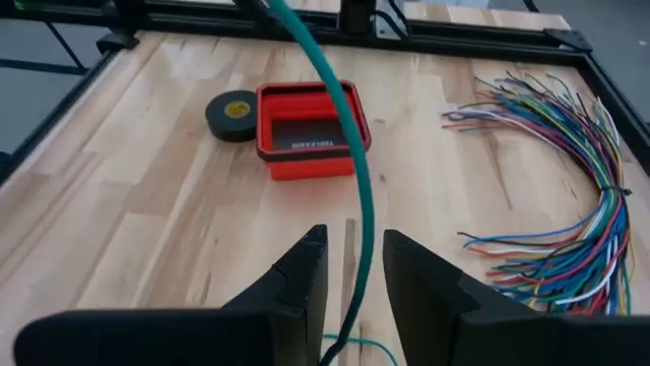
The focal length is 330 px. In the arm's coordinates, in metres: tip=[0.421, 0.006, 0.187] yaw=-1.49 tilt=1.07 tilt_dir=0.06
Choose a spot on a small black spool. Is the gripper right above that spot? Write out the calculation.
Small black spool: at (231, 111)
Going straight down, the gripper lands: below the image
Offset right in the image ≈ -0.121 m
Offset up in the image ≈ 0.272 m
Image right, in the arm's axes = (cos(yaw), sin(yaw)) = (cos(-1.49), sin(-1.49)) = (0.081, -0.997)
Image up, in the arm's axes = (-sin(yaw), cos(yaw)) = (0.997, 0.081)
Move = offset right × image right + offset up × image up = -0.121 × (0.081, -0.997) + 0.272 × (0.997, 0.081) = (0.261, 0.143) m
Target = tip + move = (0.421, 0.006) + (0.261, 0.143) = (0.682, 0.149) m
Length of the move = √(0.261² + 0.143²) = 0.298 m
Lined up (within 0.02 m)? 0.298 ≥ 0.02, so no
